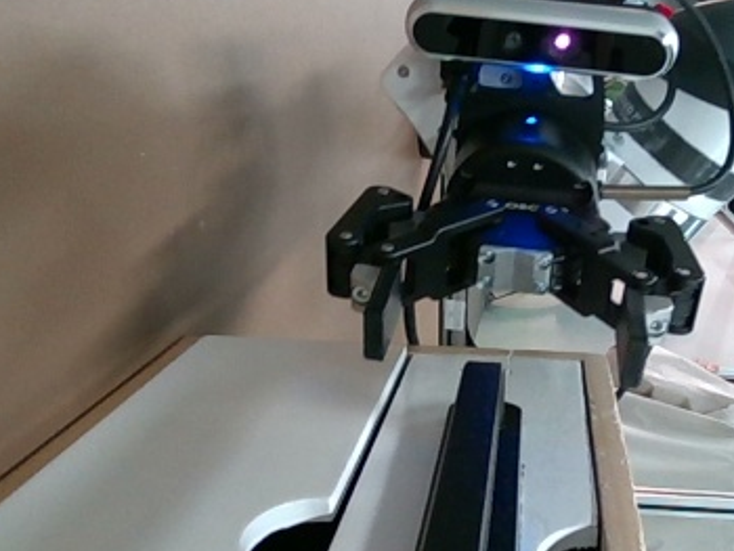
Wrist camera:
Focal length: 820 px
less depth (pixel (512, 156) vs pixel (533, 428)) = Pixel (533, 428)
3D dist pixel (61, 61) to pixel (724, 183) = 14.3 inches
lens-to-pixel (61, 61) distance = 12.2 inches
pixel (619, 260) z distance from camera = 13.3 inches
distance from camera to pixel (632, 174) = 18.7 inches
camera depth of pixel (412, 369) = 14.3 inches
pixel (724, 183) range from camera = 18.7 inches
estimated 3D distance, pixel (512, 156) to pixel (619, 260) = 2.6 inches
